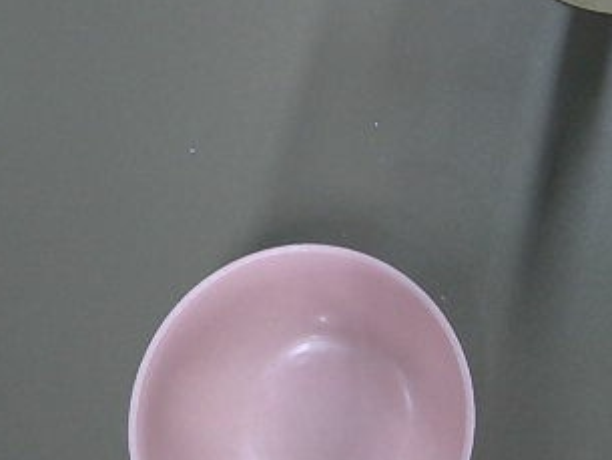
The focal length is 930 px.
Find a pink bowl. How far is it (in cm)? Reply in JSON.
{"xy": [301, 404], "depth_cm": 41.2}
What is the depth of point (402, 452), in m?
0.403
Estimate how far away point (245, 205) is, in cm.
44.5
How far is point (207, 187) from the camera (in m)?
0.450
